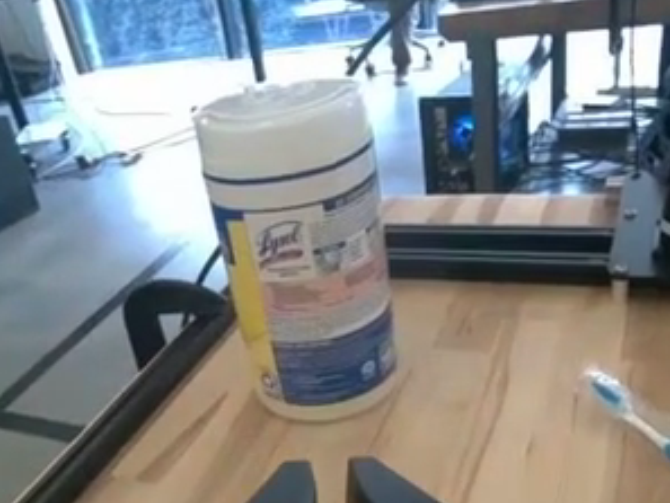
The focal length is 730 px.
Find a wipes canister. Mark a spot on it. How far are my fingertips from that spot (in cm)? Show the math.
Where the fingertips would meet: pixel (336, 479), depth ≈ 11.0 cm
Wipes canister: pixel (298, 251), depth ≈ 43.6 cm
Ahead = object depth - fingertip depth = 43.6 - 11.0 = 32.6 cm
Right of the fingertips ≈ 0.8 cm
Down from the fingertips ≈ -7.9 cm
Distance = sqrt(ahead^2 + right^2 + down^2) = sqrt(32.6^2 + 0.8^2 + (-7.9)^2) = 33.6 cm
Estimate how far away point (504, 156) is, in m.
2.207
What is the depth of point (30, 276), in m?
3.041
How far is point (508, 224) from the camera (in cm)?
67.0
